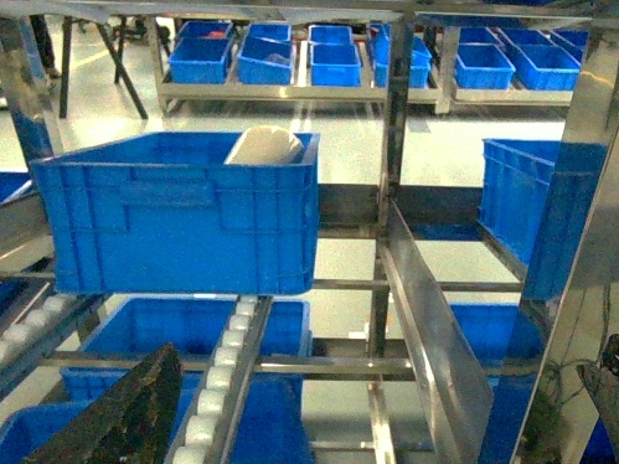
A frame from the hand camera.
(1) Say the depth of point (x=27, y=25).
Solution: 889 millimeters.
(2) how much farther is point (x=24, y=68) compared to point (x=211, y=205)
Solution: Point (x=24, y=68) is 312 millimeters farther back.
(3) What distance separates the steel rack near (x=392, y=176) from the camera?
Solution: Looks like 957 millimeters.
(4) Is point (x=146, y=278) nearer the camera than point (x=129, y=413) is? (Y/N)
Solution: N
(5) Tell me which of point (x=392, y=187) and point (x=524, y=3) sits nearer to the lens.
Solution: The closer one is point (x=524, y=3).
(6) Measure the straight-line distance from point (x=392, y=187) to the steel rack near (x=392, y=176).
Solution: Roughly 22 millimeters.
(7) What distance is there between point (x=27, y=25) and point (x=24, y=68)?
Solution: Approximately 73 millimeters.
